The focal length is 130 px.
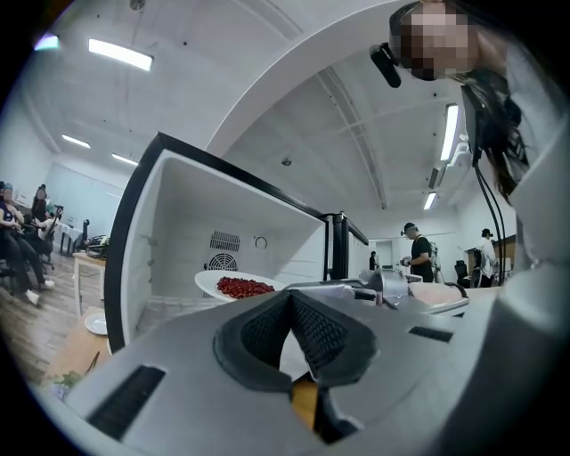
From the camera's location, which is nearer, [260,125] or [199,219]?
[199,219]

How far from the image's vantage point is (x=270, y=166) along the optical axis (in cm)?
332.5

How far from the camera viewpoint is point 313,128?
2.215 m

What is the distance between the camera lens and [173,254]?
26.6cm

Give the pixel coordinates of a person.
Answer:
[418, 254]

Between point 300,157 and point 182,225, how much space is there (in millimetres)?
3159

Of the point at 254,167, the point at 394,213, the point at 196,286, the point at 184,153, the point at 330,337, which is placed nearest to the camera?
the point at 330,337

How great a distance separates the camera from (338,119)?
1.931 metres

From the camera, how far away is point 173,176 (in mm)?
156

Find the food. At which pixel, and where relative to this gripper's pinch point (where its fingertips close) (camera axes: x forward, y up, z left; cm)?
(245, 288), offset (5.3, -2.7, 6.1)

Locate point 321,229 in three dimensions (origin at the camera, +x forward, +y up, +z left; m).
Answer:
(0.355, -0.008, -0.096)

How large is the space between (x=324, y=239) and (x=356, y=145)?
2858mm

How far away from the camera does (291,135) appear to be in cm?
242.8

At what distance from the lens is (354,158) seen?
268.9 cm

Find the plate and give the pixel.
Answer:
(212, 282)

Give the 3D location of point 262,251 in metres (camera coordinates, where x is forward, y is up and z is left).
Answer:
(0.448, -0.085, 0.081)

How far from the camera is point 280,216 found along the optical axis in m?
0.318

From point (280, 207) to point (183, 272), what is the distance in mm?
288

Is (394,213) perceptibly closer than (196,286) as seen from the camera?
No

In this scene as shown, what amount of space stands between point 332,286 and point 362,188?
434.1cm
